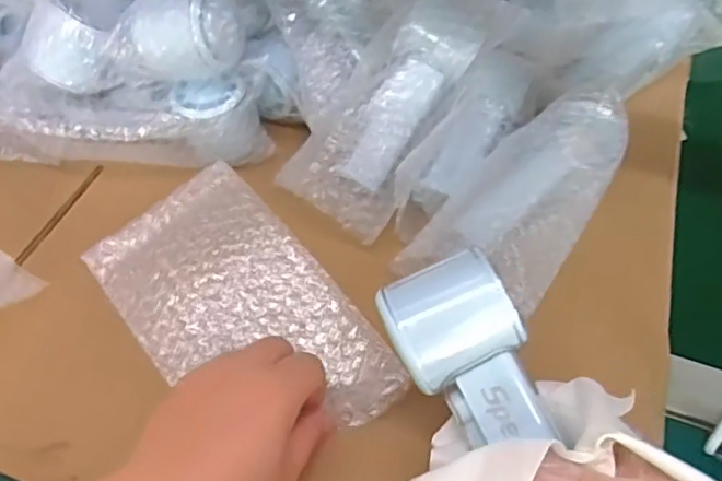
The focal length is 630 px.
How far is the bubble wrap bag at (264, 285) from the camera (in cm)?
39.9
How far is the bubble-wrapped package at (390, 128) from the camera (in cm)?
44.3
